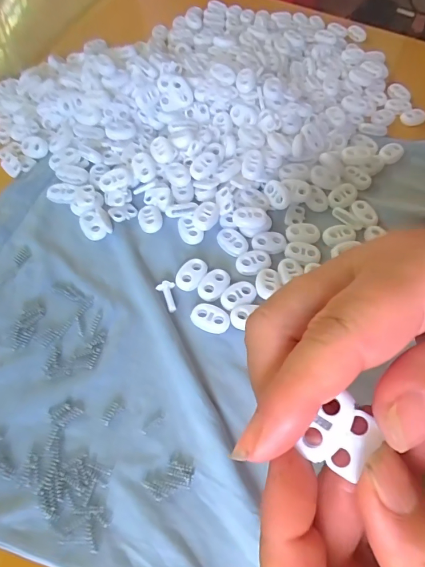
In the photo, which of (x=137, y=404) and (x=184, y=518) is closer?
(x=184, y=518)

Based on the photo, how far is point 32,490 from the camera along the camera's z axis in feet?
0.589

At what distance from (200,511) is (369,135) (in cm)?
28.8

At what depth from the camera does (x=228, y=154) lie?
0.933 ft

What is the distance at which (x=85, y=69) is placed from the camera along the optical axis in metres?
0.313

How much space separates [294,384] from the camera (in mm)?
107

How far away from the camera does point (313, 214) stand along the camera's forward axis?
0.902ft

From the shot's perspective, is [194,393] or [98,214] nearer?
[194,393]

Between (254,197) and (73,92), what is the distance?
0.165m

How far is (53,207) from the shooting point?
269mm

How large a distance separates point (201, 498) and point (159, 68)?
0.295m

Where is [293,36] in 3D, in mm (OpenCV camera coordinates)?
(78, -237, 384)

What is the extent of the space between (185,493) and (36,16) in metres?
0.563

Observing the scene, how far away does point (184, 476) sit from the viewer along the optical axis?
0.607ft

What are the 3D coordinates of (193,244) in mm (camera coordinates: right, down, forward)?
(-12, -25, 256)

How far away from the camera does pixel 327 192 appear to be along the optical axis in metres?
0.282

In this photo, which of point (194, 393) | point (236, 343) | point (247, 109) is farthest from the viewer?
point (247, 109)

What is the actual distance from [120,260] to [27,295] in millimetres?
57

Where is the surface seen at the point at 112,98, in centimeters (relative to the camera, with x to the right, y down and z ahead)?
(-7.6, -13.9, 30.1)

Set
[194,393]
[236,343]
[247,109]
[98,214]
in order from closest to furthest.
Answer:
[194,393] → [236,343] → [98,214] → [247,109]

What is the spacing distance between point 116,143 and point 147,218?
2.92 inches

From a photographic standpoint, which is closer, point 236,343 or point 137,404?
point 137,404

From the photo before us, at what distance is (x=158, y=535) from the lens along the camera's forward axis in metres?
0.172
